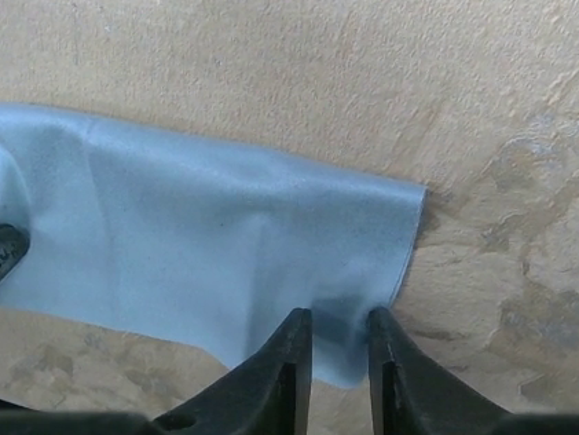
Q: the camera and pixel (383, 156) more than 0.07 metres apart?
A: yes
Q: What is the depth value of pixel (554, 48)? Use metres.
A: 0.115 metres
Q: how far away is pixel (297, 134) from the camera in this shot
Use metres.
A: 0.140 metres
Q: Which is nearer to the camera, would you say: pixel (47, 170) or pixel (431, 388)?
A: pixel (431, 388)
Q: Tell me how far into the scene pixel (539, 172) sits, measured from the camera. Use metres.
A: 0.124 metres
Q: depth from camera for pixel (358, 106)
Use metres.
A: 0.133 metres
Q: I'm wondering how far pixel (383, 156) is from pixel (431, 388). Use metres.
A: 0.065 metres
